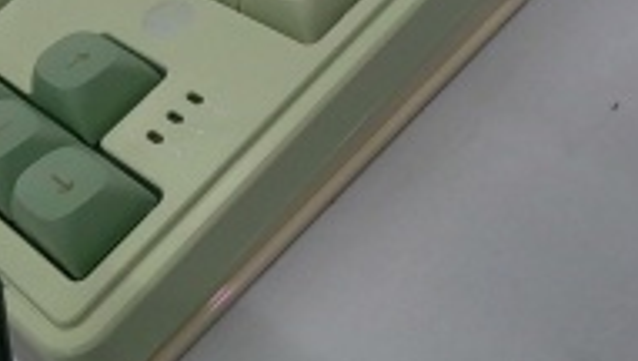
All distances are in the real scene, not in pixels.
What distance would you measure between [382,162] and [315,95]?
0.03 m

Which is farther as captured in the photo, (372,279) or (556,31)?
(556,31)

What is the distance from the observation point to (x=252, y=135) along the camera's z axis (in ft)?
0.40

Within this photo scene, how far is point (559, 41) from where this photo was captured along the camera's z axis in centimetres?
16.0

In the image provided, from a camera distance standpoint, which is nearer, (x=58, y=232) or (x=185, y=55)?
(x=58, y=232)

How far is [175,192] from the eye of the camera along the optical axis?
0.386ft

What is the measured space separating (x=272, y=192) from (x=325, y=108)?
1.7cm

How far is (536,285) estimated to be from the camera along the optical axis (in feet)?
0.41

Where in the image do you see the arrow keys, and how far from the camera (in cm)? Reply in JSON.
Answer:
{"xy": [25, 142], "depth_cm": 11.9}

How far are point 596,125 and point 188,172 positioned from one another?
80mm

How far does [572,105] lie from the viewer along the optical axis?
0.488ft

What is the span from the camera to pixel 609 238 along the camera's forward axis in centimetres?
12.9

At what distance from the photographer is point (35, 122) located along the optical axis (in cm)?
12.3

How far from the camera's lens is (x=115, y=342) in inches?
4.31

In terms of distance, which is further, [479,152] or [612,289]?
[479,152]

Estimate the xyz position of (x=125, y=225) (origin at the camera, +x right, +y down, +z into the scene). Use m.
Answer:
(-0.031, 0.007, 0.114)

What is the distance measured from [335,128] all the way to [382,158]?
1.8 centimetres

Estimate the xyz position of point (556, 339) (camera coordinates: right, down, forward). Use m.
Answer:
(0.039, 0.026, 0.119)
